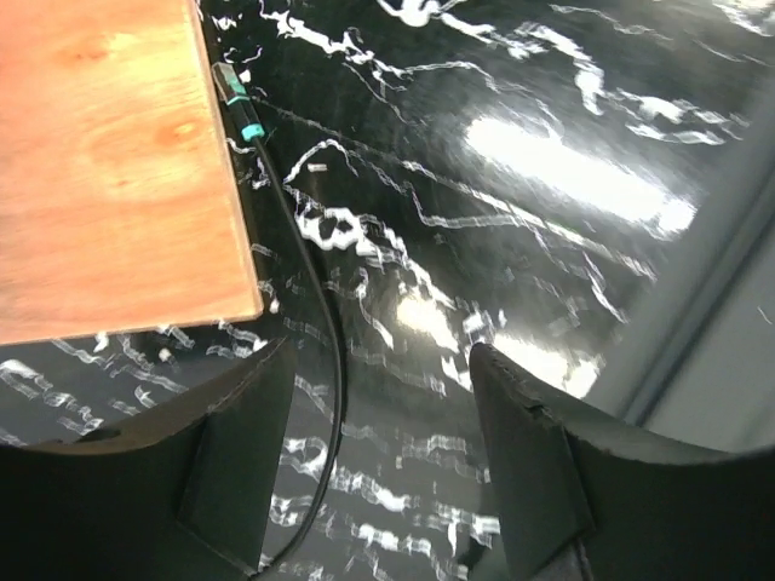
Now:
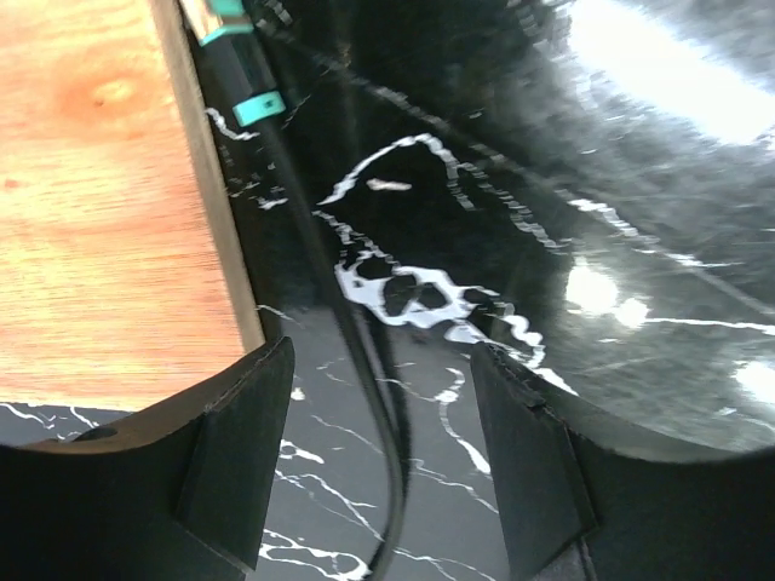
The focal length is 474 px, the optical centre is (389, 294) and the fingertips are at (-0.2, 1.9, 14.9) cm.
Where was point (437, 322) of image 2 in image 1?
[349, 241]
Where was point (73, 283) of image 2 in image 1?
[147, 238]
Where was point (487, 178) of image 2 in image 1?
[362, 157]
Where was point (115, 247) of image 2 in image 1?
[174, 212]
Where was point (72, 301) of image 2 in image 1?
[144, 250]
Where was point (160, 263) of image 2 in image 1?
[198, 217]
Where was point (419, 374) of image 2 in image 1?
[344, 280]
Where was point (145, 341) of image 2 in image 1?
[185, 270]
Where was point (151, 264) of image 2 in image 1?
[193, 218]
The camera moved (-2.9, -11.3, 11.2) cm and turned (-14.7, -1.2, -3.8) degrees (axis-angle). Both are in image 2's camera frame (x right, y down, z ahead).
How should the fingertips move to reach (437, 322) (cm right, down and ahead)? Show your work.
Same point in image 1: (349, 241)
Lens distortion: small
Without the rotation = (349, 241) rotated by (14.7, 1.2, 3.8) degrees = (365, 109)
Shift in y = 109 - 322 = -213 px
Pixels from centre = 109 - 294 = -185 px
Depth = (focal length * move down - pixels from centre * move ahead) / shift = (474 * (-11.3) - (-185) * 11.2) / (-213) = (-5356.2 - (-2072)) / (-213) = -3284.2 / (-213) = 15.4 cm
Right of the camera = (x - centre x) * depth / focal length = (437 - 389) * 15.4 / 474 = 1.6 cm
Down from the camera = (y - centre y) * depth / focal length = (322 - 294) * 15.4 / 474 = 0.9 cm
Offset = (right, down, depth) - fingertips = (1.6, 0.9, 15.4) - (-0.2, 1.9, 14.9) = (1.8, -1.0, 0.5) cm
Would the fingertips close on that exact spot? maybe
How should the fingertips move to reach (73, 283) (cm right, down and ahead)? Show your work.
Same point in image 1: (147, 238)
Lens distortion: small
Without the rotation = (147, 238) rotated by (14.7, 1.2, 3.8) degrees = (151, 92)
Shift in y = 92 - 283 = -191 px
Pixels from centre = 92 - 294 = -202 px
Depth = (focal length * move down - pixels from centre * move ahead) / shift = (474 * (-11.3) - (-202) * 11.2) / (-191) = (-5356.2 - (-2262.4)) / (-191) = -3093.8 / (-191) = 16.2 cm
Right of the camera: about -11.0 cm
Down from the camera: about -0.4 cm
Offset = (right, down, depth) - fingertips = (-11.0, -0.4, 16.2) - (-0.2, 1.9, 14.9) = (-10.8, -2.3, 1.3) cm
Would the fingertips close on that exact spot? no
